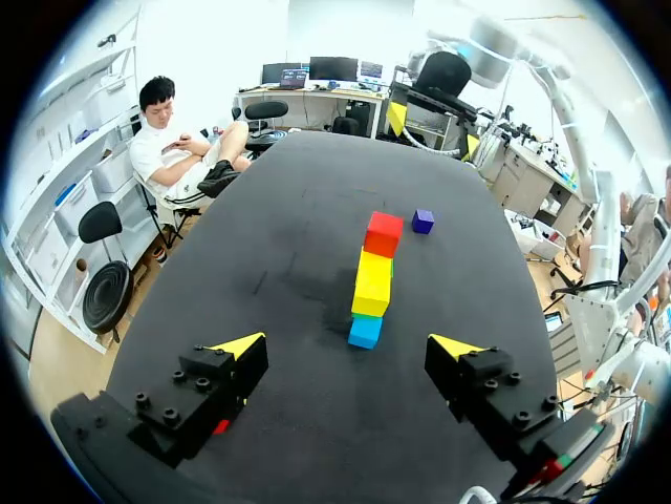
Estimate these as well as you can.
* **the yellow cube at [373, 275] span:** 0.059 meters
